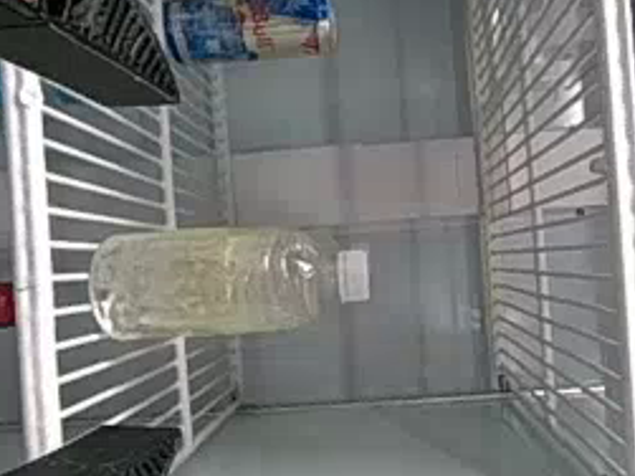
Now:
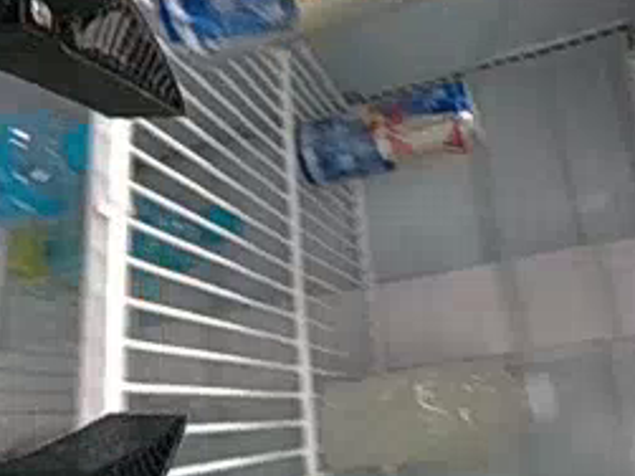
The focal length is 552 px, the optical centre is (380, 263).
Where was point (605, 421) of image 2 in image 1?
[407, 281]
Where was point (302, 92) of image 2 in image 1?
out of view
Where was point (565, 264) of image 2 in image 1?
[392, 155]
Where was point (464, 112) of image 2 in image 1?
[323, 21]
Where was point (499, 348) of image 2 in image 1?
[331, 219]
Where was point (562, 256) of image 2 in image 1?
[391, 149]
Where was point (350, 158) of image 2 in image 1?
[217, 44]
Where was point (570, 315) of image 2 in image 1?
[391, 197]
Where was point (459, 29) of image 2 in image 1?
out of view
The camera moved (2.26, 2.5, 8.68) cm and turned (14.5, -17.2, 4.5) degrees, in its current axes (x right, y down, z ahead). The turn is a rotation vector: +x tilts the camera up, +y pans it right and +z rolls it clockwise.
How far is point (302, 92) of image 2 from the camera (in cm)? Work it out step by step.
Same point in image 1: out of view, so can't triangulate
Depth ≈ 46.3 cm
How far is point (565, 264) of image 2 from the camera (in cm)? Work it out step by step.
Same point in image 1: (392, 155)
Lens distortion: small
Without the rotation = (392, 155) rotated by (-14.5, 17.2, -4.5) degrees = (560, 288)
Parallax in y = 288 - 264 = 24 px
Pixels from centre = 288 - 263 = 25 px
Depth = (focal length * move down - pixels from centre * move ahead) / parallax = (552 * 2.5 - 25 * 8.68) / 24 = (1380 - 217) / 24 = 1163 / 24 = 48.5 cm
